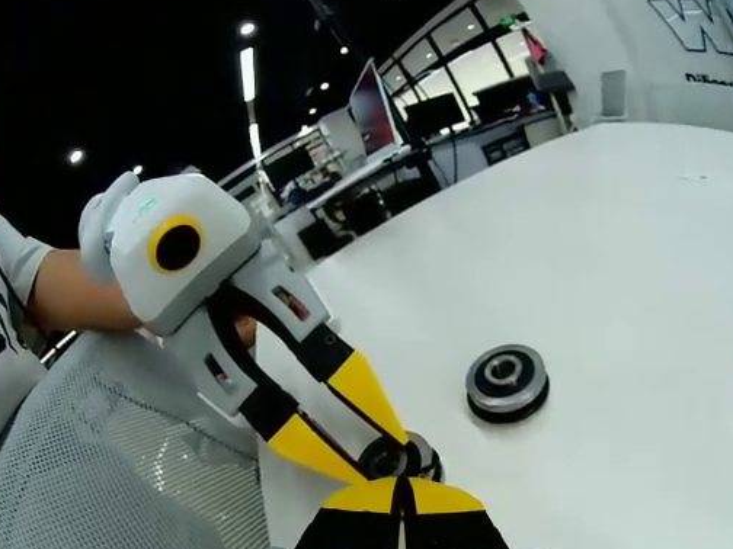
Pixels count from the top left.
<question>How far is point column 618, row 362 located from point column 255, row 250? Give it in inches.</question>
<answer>7.6 inches</answer>
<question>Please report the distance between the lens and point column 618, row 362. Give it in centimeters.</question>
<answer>11.6 centimeters</answer>
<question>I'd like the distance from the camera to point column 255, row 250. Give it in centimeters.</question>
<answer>14.0 centimeters</answer>
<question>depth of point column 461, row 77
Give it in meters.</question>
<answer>3.288 meters</answer>
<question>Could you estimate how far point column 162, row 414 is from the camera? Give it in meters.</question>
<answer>0.194 meters</answer>
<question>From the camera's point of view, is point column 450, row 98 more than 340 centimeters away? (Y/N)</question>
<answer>N</answer>
